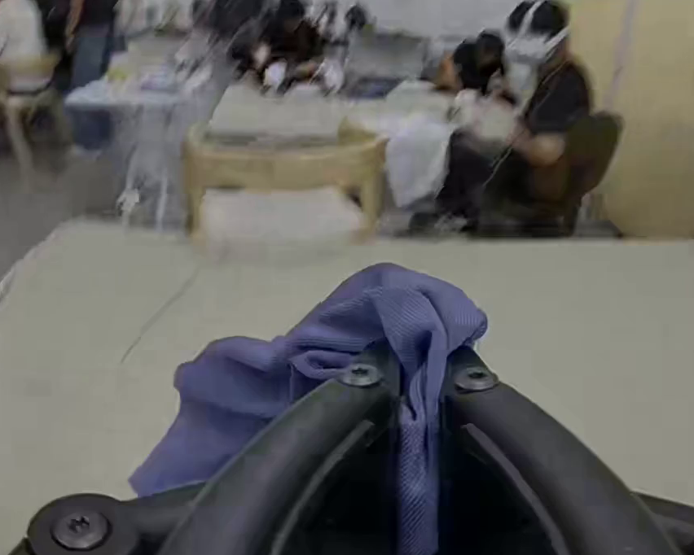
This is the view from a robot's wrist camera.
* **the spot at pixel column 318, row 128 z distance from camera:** 202.6 cm
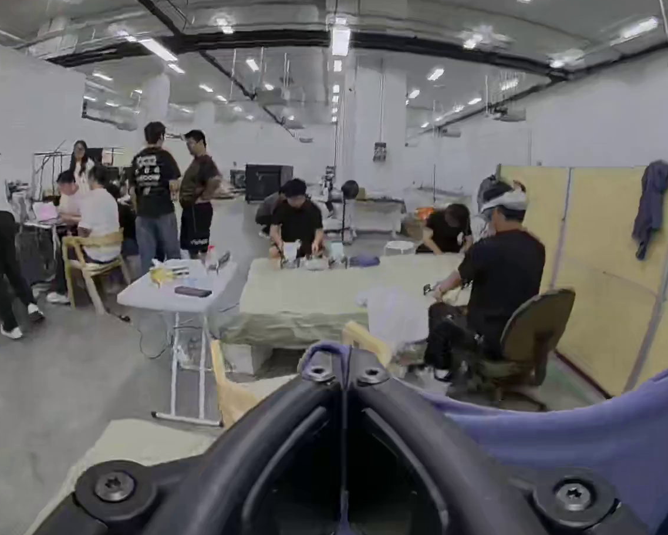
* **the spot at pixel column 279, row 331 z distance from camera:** 178.2 cm
